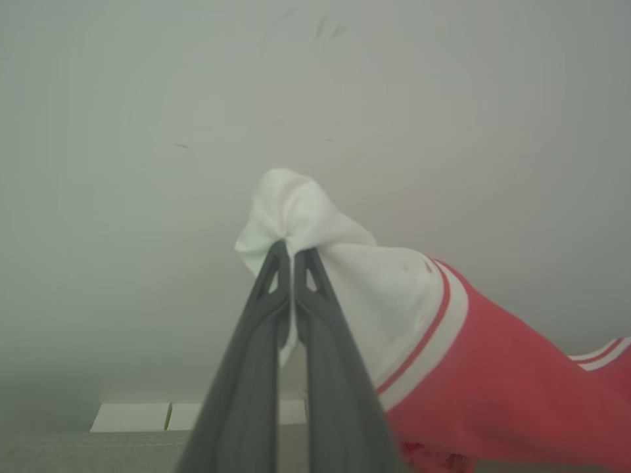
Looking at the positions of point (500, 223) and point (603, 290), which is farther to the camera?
point (603, 290)

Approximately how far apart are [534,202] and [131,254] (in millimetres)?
388

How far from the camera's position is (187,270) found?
0.32 metres

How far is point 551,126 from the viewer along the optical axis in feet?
0.89

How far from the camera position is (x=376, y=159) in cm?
27.5

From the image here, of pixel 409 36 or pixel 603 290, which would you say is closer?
pixel 409 36

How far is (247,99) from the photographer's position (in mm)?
246

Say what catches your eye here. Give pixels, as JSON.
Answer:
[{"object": "garment", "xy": [499, 395]}]

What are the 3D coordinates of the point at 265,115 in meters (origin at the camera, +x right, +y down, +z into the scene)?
(-0.040, -0.097, 0.252)

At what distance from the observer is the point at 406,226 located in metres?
0.31

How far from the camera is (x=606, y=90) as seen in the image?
259 mm

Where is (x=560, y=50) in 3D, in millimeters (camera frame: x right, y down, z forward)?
(191, -146, 242)

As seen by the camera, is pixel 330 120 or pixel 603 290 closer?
pixel 330 120

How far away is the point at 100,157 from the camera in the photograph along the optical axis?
0.26 metres

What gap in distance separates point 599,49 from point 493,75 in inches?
3.48

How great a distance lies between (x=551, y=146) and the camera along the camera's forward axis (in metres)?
0.28

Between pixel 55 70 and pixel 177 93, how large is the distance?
9.2cm

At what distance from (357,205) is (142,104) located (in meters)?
0.20
